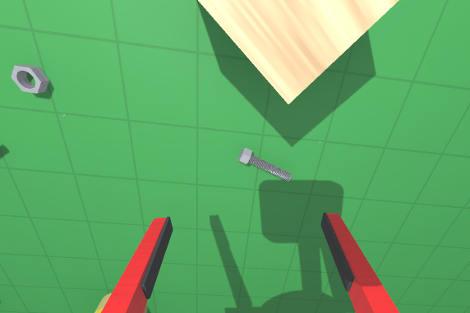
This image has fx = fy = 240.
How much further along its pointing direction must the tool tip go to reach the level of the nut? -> about 6.4 centimeters
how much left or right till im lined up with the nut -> left: 12.0 centimeters
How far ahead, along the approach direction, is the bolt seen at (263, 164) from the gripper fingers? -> about 5.7 centimeters
